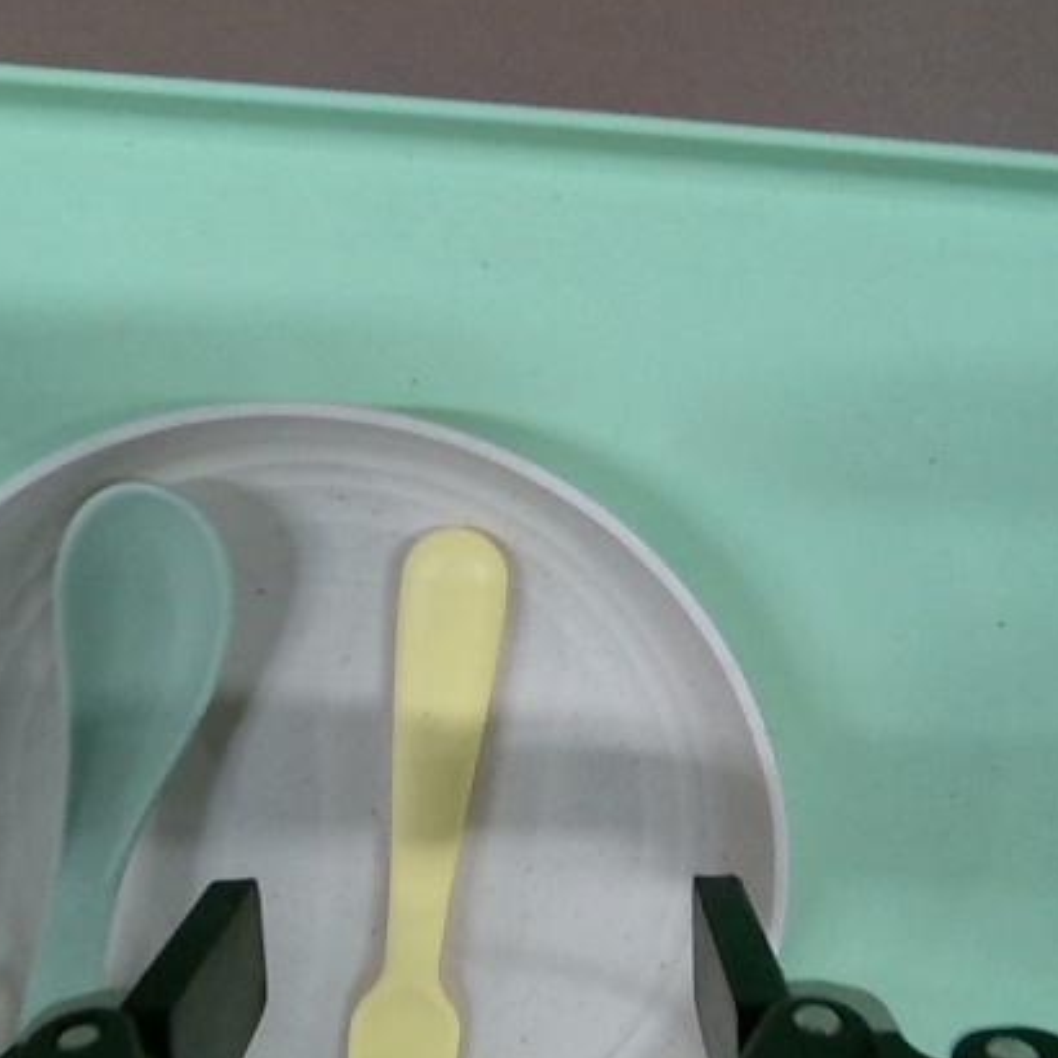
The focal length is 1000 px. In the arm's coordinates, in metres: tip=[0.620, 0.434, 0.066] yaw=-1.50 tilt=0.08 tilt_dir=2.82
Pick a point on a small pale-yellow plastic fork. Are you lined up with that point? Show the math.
Small pale-yellow plastic fork: at (432, 832)
Where the gripper would land: (499, 768)
Error right in the picture ≈ -0.015 m
Error up in the picture ≈ -0.012 m
Picture right, in the arm's axes = (cos(yaw), sin(yaw)) = (cos(-1.50), sin(-1.50)) = (0.071, -0.997)
Picture up, in the arm's axes = (-sin(yaw), cos(yaw)) = (0.997, 0.071)
Move = error right × picture right + error up × picture up = -0.015 × (0.071, -0.997) + (-0.012) × (0.997, 0.071) = (-0.013, 0.014) m
Target = tip + move = (0.620, 0.434) + (-0.013, 0.014) = (0.607, 0.448) m
Length of the move = √((-0.013)² + 0.014²) = 0.019 m
Lined up (within 0.02 m)? 0.019 < 0.02, so yes
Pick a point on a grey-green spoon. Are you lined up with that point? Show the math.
Grey-green spoon: at (122, 677)
Where the gripper would land: (499, 768)
Error right in the picture ≈ -0.076 m
Error up in the picture ≈ 0.026 m
Picture right, in the arm's axes = (cos(yaw), sin(yaw)) = (cos(-1.50), sin(-1.50)) = (0.071, -0.997)
Picture up, in the arm's axes = (-sin(yaw), cos(yaw)) = (0.997, 0.071)
Move = error right × picture right + error up × picture up = -0.076 × (0.071, -0.997) + 0.026 × (0.997, 0.071) = (0.021, 0.078) m
Target = tip + move = (0.620, 0.434) + (0.021, 0.078) = (0.641, 0.512) m
Length of the move = √(0.021² + 0.078²) = 0.081 m
Lined up (within 0.02 m)? 0.081 ≥ 0.02, so no
